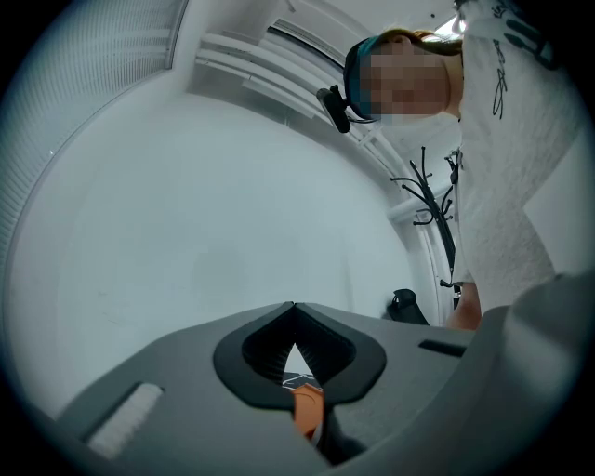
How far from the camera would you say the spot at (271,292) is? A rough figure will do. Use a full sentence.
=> Seen from the camera, the spot at (271,292) lies at a depth of 668 mm.
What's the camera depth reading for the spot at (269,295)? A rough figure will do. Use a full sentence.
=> The spot at (269,295) is at a depth of 657 mm.
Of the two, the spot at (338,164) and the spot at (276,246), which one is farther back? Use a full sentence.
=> Of the spot at (338,164) and the spot at (276,246), the more remote from the camera is the spot at (338,164).
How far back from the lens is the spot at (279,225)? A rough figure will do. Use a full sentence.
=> The spot at (279,225) sits 830 mm from the camera.
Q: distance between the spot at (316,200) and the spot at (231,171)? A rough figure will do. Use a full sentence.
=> The direct distance between the spot at (316,200) and the spot at (231,171) works out to 650 mm.
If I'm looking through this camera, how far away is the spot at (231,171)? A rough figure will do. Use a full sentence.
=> In camera coordinates, the spot at (231,171) has a depth of 785 mm.
